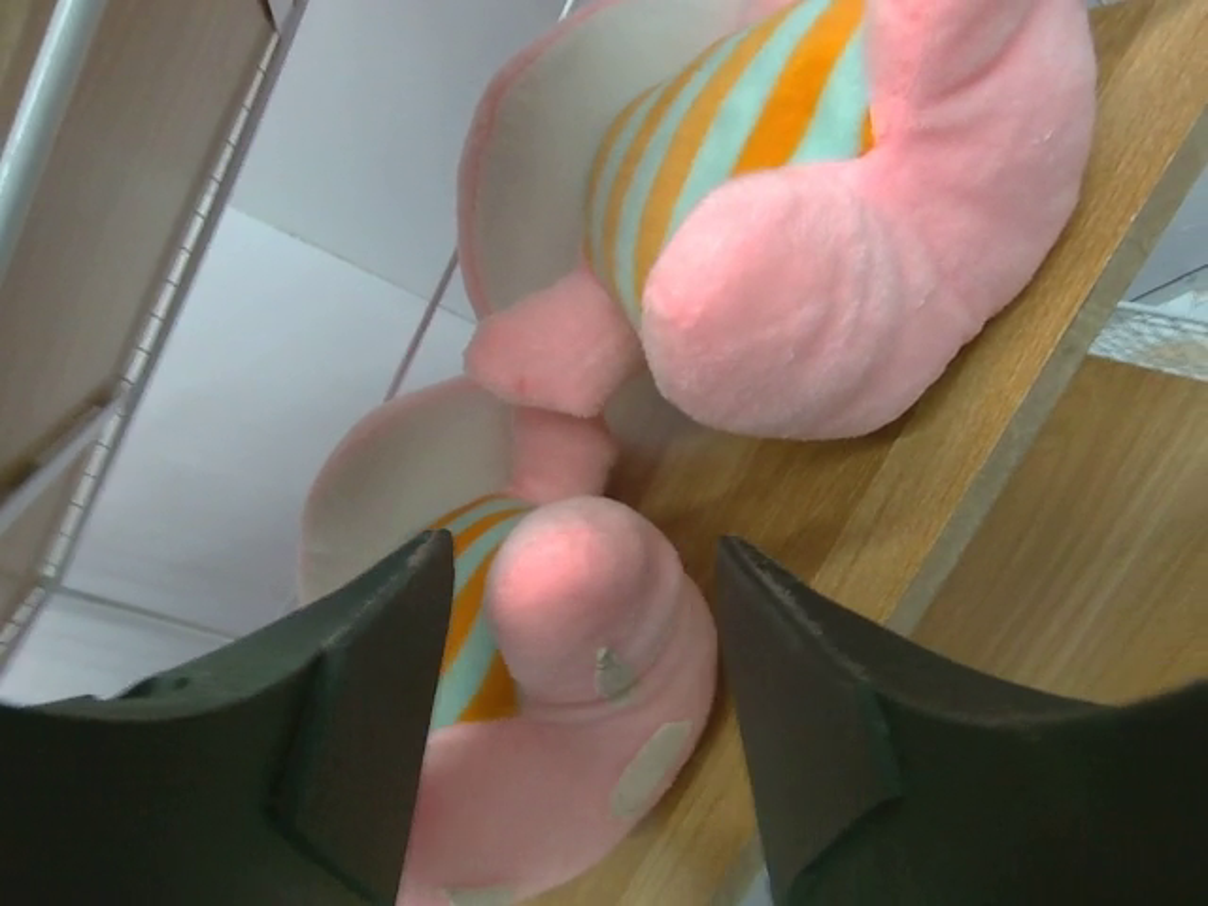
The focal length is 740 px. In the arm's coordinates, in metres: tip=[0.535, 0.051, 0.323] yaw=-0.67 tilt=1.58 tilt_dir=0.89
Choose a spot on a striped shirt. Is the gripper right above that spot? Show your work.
Striped shirt: at (774, 95)
Where the gripper would land: (582, 549)
Offset right in the image ≈ 0.076 m
Offset up in the image ≈ 0.045 m
Image right, in the arm's axes = (cos(yaw), sin(yaw)) = (cos(-0.67), sin(-0.67)) = (0.784, -0.621)
Image up, in the arm's axes = (-sin(yaw), cos(yaw)) = (0.621, 0.784)
Move = offset right × image right + offset up × image up = 0.076 × (0.784, -0.621) + 0.045 × (0.621, 0.784) = (0.088, -0.012) m
New position = tip + move = (0.535, 0.051) + (0.088, -0.012) = (0.623, 0.039) m
Length of the move = √(0.088² + (-0.012)²) = 0.089 m
Lined up (within 0.02 m)? 0.089 ≥ 0.02, so no
